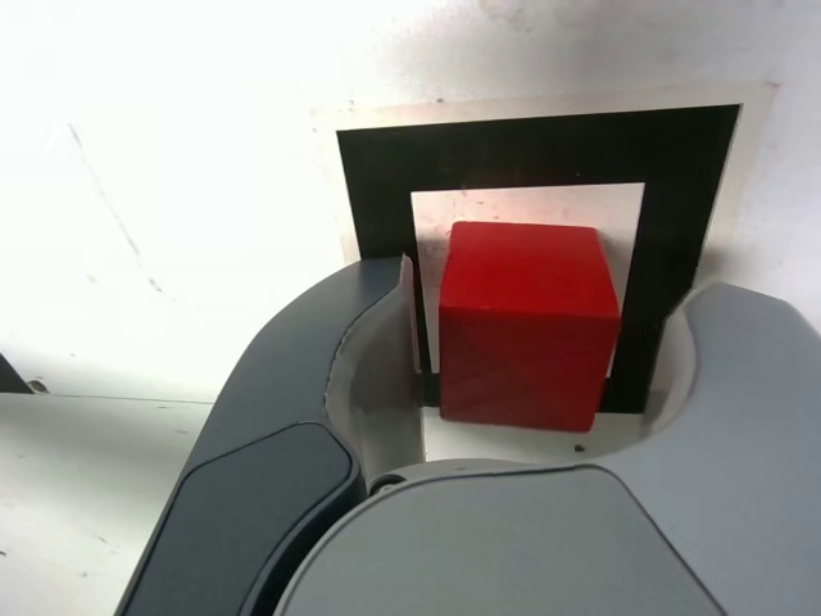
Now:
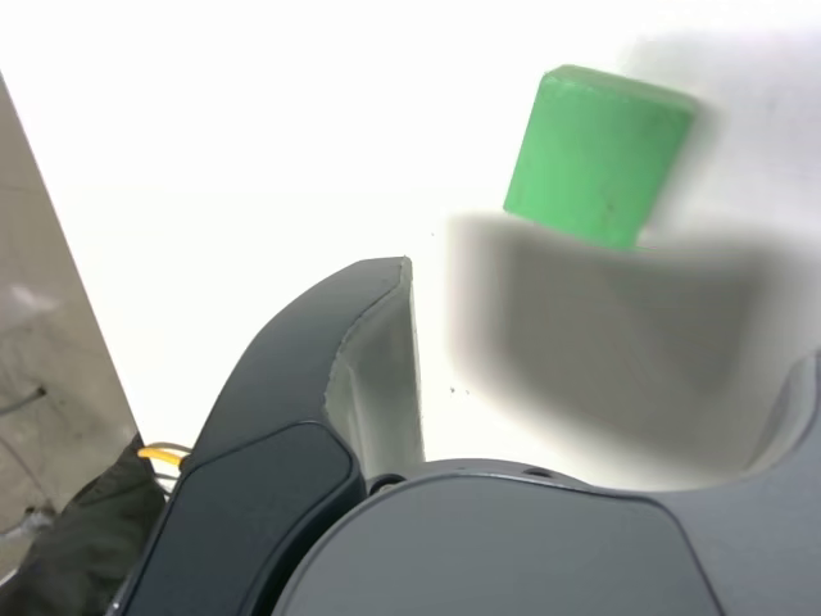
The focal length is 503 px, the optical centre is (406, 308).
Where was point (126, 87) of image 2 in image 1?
out of view
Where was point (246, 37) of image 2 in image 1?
out of view
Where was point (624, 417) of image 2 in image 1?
out of view
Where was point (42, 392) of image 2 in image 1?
out of view
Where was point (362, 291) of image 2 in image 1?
moved
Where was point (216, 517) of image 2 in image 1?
on the gripper
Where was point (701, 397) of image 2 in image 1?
out of view
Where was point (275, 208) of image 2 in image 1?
out of view
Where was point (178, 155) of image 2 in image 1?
out of view
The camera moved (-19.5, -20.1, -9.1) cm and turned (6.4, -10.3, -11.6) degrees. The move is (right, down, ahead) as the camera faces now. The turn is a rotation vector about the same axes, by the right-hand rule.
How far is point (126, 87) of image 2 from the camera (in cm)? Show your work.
In image 1: out of view, so can't triangulate
Estimated depth ≈ 24.3 cm
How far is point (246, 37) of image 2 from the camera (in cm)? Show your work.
In image 1: out of view, so can't triangulate
Estimated depth ≈ 20.4 cm
